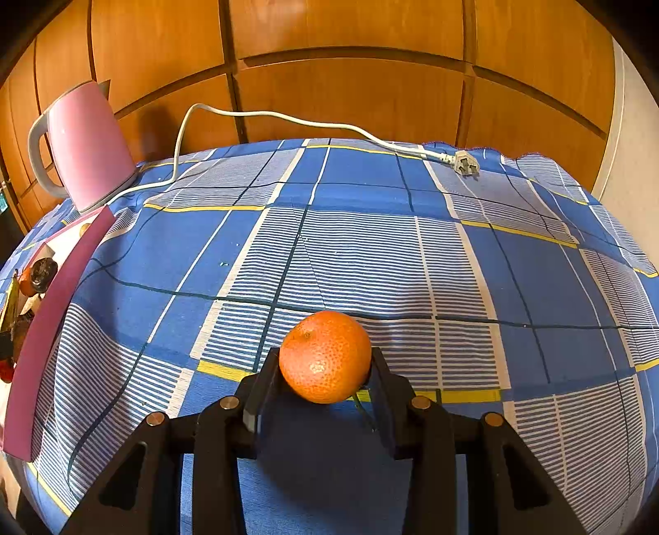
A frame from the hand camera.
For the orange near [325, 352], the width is 3.9 cm.
